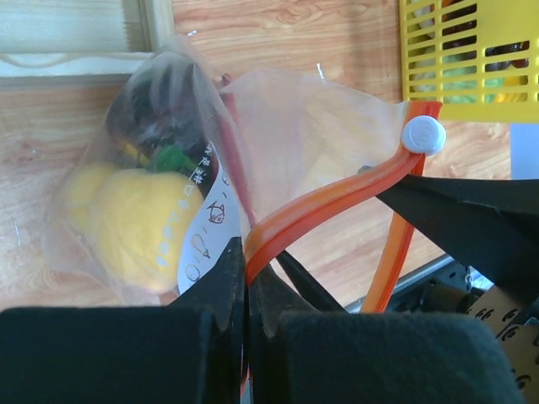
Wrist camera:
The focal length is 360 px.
### What's the camera depth reading for the yellow basket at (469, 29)? [cm]
37.3 centimetres

### What lateral correction lines the TCP up with the yellow basket? [cm]
Right by 22.5 centimetres

